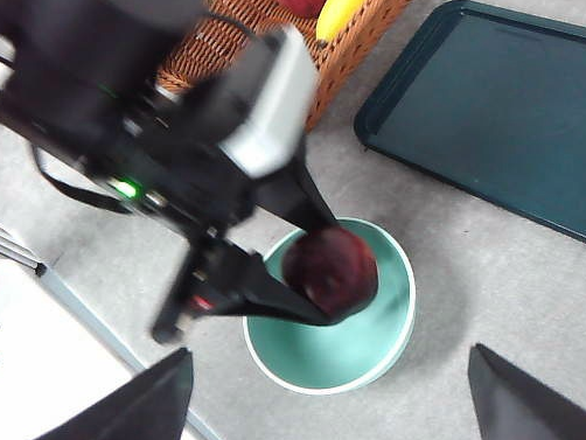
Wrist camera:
[request] Which of these two is closer to the gripper's fingertips: the bowl at column 333, row 349 or the dark green tray at column 531, row 121? Answer in JSON.
[reply] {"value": "bowl"}
[request] The plum is staying where it is; to get the dark green tray at column 531, row 121 there, must it go farther from the camera or closer to it? Answer in JSON.
[reply] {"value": "closer"}
[request] With respect to the image's vertical axis, is the plum displaced down or up from the bowl at column 333, row 349? Answer in JSON.
[reply] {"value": "up"}
[request] Which direction, right or left, gets the plum over to the dark green tray at column 531, row 121? Answer in JSON.
[reply] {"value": "right"}
